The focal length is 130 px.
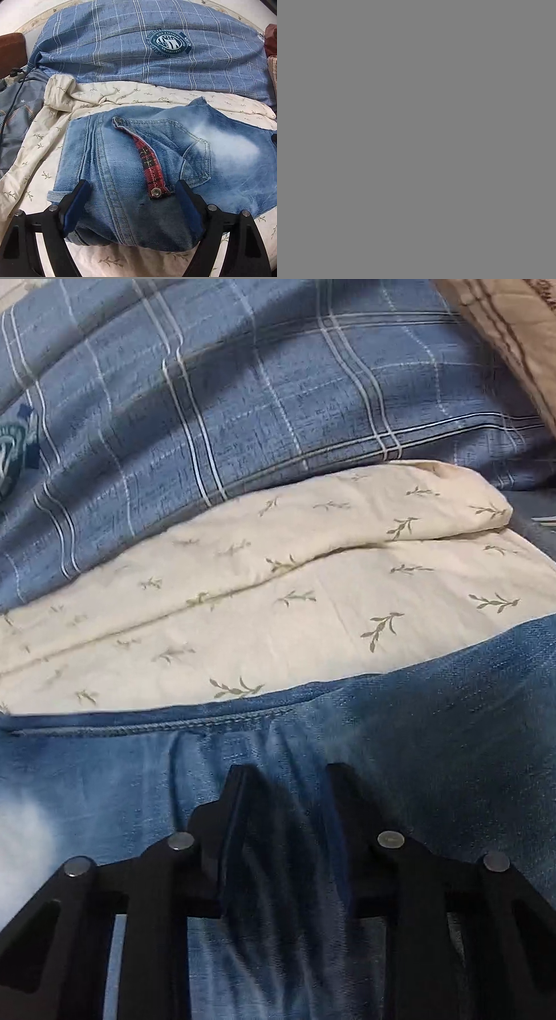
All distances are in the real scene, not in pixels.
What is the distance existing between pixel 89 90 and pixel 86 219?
1.181ft

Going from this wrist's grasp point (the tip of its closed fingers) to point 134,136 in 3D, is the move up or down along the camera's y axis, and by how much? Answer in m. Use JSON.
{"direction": "up", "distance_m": 0.045}

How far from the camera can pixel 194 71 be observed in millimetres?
378

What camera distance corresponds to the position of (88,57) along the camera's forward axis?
324mm

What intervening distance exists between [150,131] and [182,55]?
35.0 cm

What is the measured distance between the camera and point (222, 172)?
148 millimetres

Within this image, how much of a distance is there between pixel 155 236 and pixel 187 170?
0.249ft

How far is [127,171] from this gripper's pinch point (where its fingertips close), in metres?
0.010

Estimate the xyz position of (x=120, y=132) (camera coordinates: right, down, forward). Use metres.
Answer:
(-0.022, -0.007, 0.163)

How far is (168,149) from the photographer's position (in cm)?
14.6

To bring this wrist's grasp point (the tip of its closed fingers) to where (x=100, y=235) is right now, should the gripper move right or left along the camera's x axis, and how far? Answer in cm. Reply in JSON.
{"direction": "left", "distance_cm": 2.3}

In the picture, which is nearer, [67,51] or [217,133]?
[217,133]

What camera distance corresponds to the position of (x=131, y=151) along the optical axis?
0.470ft

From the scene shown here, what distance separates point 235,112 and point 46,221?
44.6 centimetres

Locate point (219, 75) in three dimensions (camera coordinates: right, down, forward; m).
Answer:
(0.302, -0.239, 0.375)

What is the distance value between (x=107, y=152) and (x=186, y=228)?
0.114 m

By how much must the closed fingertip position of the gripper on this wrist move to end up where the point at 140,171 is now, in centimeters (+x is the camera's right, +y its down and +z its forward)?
(1.0, -1.0, 0.0)

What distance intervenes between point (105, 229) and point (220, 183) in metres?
0.142

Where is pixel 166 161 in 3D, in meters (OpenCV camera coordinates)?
(0.030, 0.024, 0.136)

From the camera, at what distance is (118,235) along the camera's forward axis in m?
0.082

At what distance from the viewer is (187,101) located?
1.080 ft

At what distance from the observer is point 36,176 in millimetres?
163

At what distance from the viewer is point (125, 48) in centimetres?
33.6

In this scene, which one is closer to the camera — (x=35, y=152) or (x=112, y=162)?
(x=112, y=162)

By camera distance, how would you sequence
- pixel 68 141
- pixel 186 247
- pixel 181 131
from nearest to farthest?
pixel 186 247 → pixel 68 141 → pixel 181 131

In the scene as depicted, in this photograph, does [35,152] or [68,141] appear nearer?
[68,141]

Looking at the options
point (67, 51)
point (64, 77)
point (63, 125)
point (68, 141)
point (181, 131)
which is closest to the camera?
point (68, 141)
